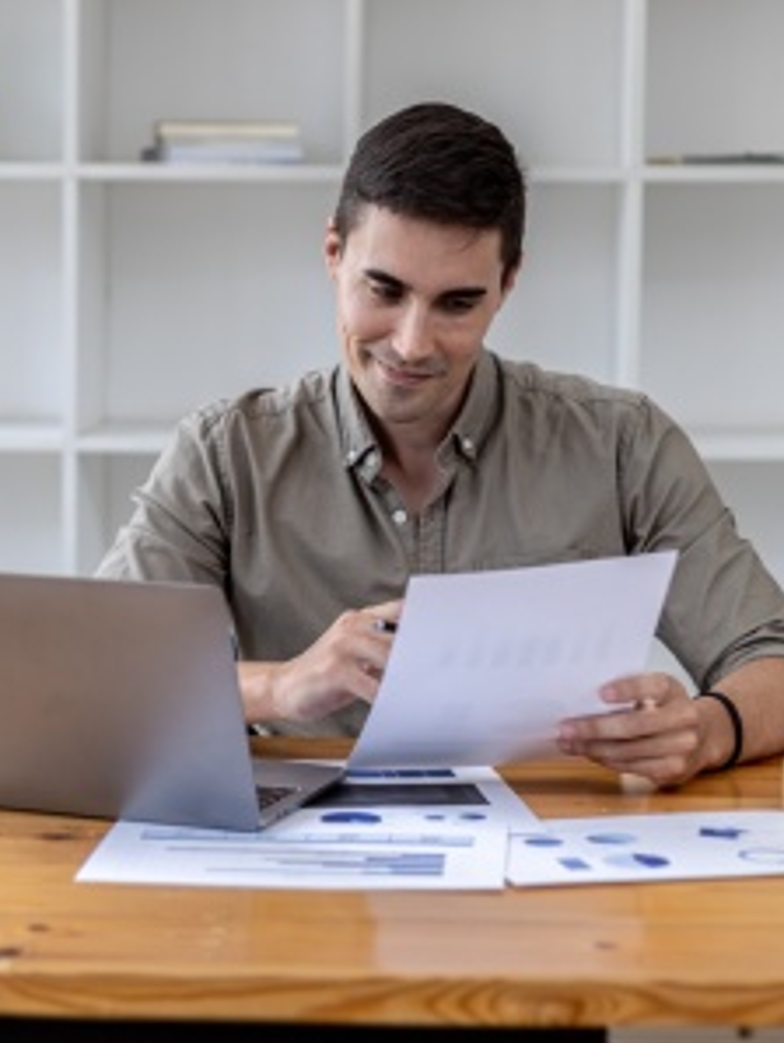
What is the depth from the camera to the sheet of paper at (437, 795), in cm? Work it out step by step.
Edge pixels: (316, 799), (538, 821)
True size across the line of sight ≈ 19.9 cm
Size in pixels = √((538 − 316)² + (821 − 799)²) = 223 px
Focal length ≈ 2300 px
Depth = focal length × true size ÷ size in pixels = 2300 × 19.9 ÷ 223 = 205.2 cm
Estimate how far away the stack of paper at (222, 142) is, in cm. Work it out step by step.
Edge pixels: (141, 151), (304, 151)
True size across the line of sight ≈ 26.6 cm
Size in pixels = 304 − 141 = 163 px
Depth = focal length × true size ÷ size in pixels = 2300 × 26.6 ÷ 163 = 375.3 cm
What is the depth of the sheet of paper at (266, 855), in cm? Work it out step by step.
Edge pixels: (87, 857), (506, 857)
True size across the line of sight ≈ 33.3 cm
Size in pixels = 506 − 87 = 419 px
Depth = focal length × true size ÷ size in pixels = 2300 × 33.3 ÷ 419 = 182.8 cm
